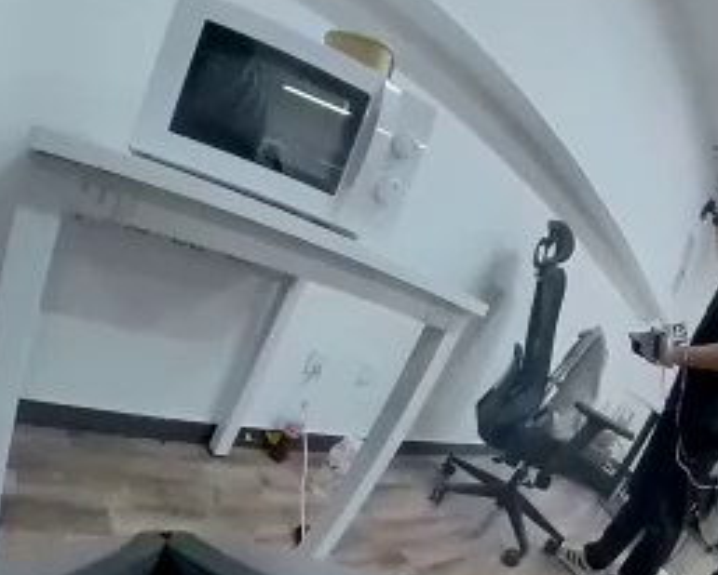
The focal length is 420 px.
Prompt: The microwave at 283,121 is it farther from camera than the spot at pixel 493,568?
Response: no

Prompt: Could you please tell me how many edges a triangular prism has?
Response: Nine edges

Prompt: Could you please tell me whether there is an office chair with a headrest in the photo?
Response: Yes, there is.

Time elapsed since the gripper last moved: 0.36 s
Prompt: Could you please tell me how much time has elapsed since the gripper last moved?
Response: 0.36 s

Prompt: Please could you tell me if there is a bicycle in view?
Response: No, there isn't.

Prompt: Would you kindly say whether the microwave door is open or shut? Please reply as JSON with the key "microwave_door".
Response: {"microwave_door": "shut"}

